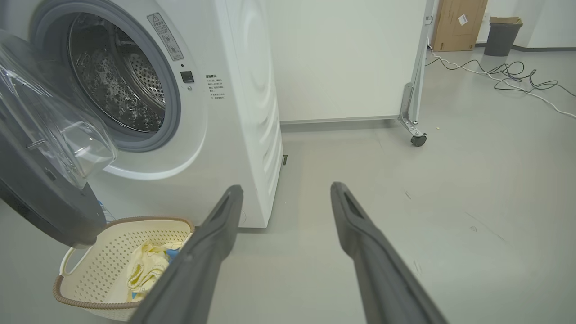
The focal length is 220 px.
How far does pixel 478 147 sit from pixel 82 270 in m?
1.388

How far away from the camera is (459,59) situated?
2.051 metres

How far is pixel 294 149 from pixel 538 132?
1.109 metres

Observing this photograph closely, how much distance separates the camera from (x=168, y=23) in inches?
14.74

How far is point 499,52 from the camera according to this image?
6.807ft

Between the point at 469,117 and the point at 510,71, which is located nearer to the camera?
the point at 469,117

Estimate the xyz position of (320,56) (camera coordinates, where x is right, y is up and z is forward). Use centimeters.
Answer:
(13.5, 45.2, 95.1)

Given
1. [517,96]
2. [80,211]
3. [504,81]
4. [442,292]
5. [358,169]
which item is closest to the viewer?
[80,211]

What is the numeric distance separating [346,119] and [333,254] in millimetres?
708

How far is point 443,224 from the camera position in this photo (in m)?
0.643

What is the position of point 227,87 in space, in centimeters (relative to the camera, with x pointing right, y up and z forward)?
(-11.3, 14.0, 41.8)

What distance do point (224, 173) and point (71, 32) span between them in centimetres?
45.2

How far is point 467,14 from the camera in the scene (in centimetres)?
219.4

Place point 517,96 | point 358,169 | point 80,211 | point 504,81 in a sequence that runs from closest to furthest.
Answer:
point 80,211, point 358,169, point 517,96, point 504,81

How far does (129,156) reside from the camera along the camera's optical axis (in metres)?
0.573

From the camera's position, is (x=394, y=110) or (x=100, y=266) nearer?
(x=100, y=266)

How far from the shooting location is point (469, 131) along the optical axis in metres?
1.027

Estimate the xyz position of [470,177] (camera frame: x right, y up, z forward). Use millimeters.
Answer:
(646, -53, 782)

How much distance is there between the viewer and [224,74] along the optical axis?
1.324ft

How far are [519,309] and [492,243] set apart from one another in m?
0.169

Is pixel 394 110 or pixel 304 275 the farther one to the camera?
pixel 394 110

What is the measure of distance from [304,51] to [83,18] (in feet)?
2.375

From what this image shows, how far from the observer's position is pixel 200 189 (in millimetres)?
588
